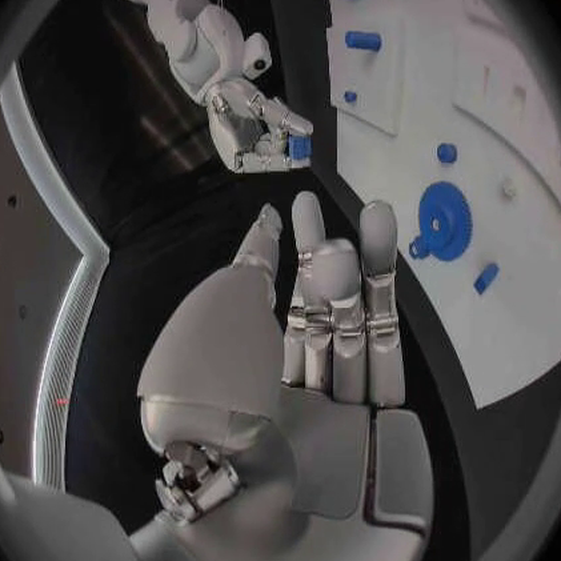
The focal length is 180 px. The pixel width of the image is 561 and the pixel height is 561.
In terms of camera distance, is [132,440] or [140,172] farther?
[140,172]

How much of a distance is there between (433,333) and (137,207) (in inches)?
75.60

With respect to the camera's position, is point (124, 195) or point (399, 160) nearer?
point (399, 160)

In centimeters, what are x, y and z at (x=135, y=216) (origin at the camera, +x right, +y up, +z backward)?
(-133.4, 47.6, -132.8)

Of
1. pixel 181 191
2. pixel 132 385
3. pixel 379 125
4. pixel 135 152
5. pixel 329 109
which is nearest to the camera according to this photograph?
pixel 379 125

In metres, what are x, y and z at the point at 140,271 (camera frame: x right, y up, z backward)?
(-1.053, 0.057, -1.138)

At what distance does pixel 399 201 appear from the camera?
0.195 metres

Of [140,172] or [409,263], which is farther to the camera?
[140,172]

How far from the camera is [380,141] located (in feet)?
0.624

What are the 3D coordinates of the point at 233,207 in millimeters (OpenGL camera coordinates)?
(-316, 402, -1188)

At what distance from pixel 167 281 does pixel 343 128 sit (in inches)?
44.05

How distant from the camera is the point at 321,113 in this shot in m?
0.320

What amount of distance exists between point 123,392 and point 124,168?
1.297 meters

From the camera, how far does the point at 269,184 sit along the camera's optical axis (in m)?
1.233

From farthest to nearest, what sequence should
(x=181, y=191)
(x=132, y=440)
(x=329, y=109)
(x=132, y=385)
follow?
(x=181, y=191)
(x=132, y=385)
(x=132, y=440)
(x=329, y=109)

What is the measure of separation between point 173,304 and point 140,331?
27.1 cm

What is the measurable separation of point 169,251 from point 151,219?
1.761ft

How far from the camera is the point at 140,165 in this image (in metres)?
1.057

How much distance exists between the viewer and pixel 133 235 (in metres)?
1.431

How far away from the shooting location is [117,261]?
4.316 ft

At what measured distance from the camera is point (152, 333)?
0.844m

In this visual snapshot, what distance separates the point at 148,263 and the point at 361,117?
1455 millimetres

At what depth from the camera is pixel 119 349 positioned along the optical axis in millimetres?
829
